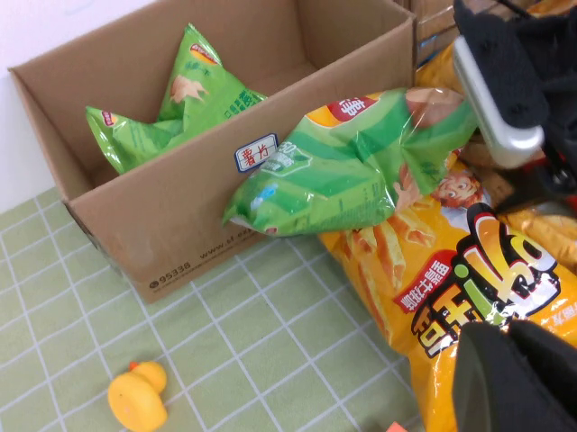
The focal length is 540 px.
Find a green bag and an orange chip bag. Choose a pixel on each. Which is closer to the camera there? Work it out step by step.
Green bag: at (203, 96), depth ≈ 52.3 cm
Orange chip bag: at (444, 265), depth ≈ 38.2 cm
Compare the depths: 38.2 < 52.3
Closer: orange chip bag
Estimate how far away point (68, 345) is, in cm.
49.7
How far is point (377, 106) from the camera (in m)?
0.379
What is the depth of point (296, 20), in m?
0.633
